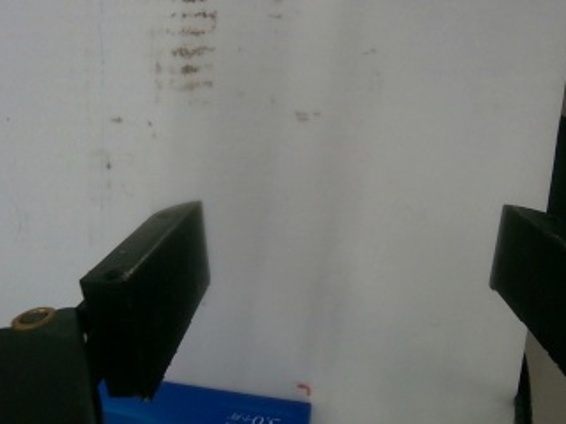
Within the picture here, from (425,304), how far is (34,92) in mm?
303

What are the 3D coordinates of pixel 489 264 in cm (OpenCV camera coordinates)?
(13.5, 3.4, 24.2)

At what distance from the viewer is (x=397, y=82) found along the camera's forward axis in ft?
0.783

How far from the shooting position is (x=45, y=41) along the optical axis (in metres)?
0.269

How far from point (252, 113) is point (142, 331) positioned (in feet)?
0.659

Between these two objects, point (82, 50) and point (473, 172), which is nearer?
point (473, 172)

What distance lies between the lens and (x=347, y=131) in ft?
0.808

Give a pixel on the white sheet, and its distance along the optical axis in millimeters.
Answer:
[335,133], 247 millimeters

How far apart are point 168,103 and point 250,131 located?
58 mm

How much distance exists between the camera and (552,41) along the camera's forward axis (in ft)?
0.733

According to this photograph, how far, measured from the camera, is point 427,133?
239mm

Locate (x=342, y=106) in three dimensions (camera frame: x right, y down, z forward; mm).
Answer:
(38, -68, 245)

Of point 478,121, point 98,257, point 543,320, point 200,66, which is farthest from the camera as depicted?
point 98,257

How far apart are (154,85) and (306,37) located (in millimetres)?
105

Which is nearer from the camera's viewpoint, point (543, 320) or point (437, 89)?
point (543, 320)

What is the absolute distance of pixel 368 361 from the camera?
0.260 meters

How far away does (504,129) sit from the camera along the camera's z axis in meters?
0.232

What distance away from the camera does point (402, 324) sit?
254 millimetres
